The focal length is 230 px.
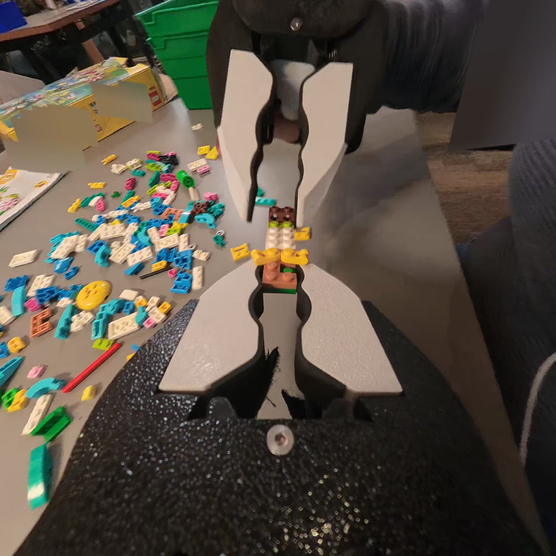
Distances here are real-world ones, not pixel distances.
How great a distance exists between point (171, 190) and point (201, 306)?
0.269 meters

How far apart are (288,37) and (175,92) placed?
0.509m

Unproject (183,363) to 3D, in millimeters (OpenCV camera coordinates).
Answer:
(-28, 25, 70)

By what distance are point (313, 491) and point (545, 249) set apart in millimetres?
185

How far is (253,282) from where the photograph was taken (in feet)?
0.346

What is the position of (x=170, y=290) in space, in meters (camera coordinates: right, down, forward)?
(-0.099, 0.011, 0.214)

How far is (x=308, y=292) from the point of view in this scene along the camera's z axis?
0.099 meters

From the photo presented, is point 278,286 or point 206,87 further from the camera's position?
point 206,87

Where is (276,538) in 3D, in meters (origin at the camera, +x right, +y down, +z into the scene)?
(0.000, 0.042, 0.038)

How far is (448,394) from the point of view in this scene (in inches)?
2.46

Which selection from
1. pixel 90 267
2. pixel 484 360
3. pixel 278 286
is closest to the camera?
pixel 278 286

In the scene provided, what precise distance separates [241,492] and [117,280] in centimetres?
25.1

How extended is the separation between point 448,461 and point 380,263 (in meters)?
0.171

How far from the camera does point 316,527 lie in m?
0.039

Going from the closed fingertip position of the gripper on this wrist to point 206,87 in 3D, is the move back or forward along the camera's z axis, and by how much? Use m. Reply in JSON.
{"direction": "forward", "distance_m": 0.264}

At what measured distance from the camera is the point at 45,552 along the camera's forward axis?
0.127 ft

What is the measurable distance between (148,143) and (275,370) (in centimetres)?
43.4

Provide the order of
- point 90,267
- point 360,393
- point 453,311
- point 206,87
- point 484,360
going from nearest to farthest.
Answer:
point 360,393 < point 484,360 < point 453,311 < point 90,267 < point 206,87

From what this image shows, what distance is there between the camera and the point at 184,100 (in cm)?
43.8

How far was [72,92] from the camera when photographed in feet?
1.347

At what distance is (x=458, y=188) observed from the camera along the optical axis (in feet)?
3.980

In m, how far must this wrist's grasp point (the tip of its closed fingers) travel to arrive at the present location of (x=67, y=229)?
0.311

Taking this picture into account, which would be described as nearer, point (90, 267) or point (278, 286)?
point (278, 286)

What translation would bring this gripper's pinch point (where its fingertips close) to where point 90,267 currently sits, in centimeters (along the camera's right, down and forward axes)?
(-20.2, -0.2, 10.7)

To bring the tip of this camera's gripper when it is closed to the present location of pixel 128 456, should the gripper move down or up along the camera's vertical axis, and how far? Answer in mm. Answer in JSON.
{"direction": "down", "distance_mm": 48}

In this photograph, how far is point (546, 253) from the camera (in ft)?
0.445

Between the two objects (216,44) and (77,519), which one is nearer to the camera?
(77,519)
